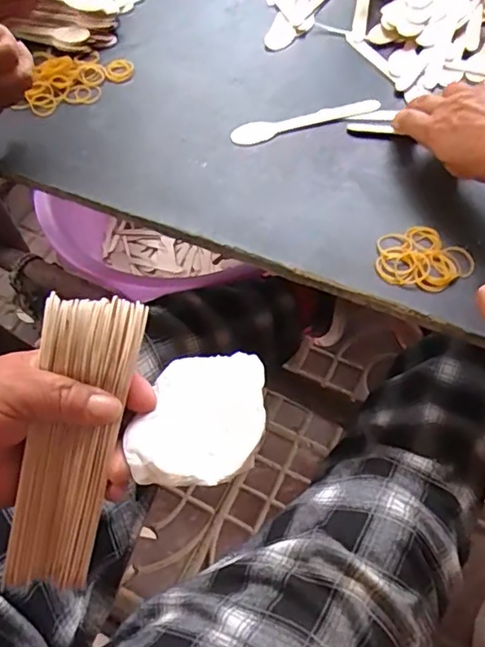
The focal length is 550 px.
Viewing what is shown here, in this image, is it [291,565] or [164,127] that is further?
[164,127]

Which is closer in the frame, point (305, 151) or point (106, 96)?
point (305, 151)

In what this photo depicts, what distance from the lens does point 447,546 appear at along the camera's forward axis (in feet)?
1.389

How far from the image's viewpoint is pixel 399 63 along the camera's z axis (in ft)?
2.008

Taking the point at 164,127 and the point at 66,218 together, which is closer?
the point at 164,127

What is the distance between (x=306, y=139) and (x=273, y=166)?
5.1 cm

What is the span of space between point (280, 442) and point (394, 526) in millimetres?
437

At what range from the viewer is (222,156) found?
0.550m

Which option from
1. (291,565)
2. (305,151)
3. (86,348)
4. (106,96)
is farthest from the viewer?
(106,96)

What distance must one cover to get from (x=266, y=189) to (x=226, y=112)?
11.9 centimetres

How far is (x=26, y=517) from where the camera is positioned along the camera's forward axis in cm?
28.4

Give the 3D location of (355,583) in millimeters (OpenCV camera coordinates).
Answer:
(79, 182, 381)

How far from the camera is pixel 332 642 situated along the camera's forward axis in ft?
1.169

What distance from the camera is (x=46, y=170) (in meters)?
0.522

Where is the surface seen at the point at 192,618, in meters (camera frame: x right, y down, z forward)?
(-0.036, 0.211, 0.382)

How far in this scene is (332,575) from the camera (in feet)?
1.260

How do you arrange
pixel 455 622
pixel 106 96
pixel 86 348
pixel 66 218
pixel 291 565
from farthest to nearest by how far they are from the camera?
1. pixel 66 218
2. pixel 455 622
3. pixel 106 96
4. pixel 291 565
5. pixel 86 348

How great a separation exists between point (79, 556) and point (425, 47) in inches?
24.27

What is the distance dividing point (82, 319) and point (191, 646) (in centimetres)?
23.6

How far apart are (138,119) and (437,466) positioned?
45.1 cm

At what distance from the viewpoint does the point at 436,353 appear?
62.9 cm

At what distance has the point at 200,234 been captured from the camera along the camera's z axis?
500 mm

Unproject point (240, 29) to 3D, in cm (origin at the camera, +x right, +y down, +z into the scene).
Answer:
(-0.3, -35.0, 66.3)
